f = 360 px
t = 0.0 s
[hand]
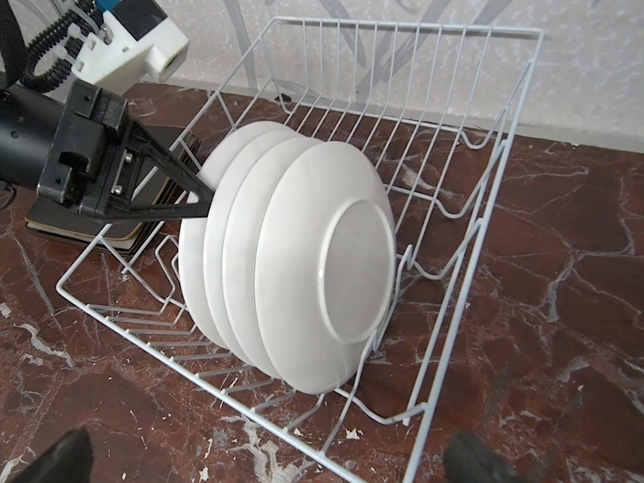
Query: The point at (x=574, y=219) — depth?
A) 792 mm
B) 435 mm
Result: B)
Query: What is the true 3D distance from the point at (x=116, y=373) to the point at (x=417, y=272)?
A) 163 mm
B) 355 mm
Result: B)
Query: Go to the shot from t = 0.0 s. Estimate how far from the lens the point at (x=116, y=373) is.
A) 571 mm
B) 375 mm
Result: B)
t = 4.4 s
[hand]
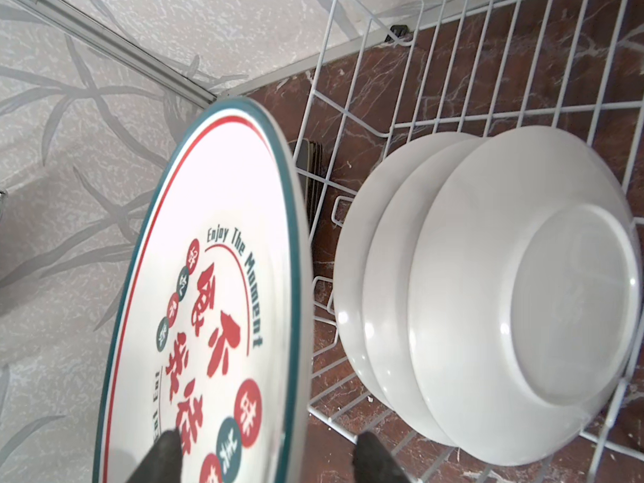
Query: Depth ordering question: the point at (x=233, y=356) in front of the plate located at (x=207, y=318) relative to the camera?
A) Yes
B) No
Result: A)
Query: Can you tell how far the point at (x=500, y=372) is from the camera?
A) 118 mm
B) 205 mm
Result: B)
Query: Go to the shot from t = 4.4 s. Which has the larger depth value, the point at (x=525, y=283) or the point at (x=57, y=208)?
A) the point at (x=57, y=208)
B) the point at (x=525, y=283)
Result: A)
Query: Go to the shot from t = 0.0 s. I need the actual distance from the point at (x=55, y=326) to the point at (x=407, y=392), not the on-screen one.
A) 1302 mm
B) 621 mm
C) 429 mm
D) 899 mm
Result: C)
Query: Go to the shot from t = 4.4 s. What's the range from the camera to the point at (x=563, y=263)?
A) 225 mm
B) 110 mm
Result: A)
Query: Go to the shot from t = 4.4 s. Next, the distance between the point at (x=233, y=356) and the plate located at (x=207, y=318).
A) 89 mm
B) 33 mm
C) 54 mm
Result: B)
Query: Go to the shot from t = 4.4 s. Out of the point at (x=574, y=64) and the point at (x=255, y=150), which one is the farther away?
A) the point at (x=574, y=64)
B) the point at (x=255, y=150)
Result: A)
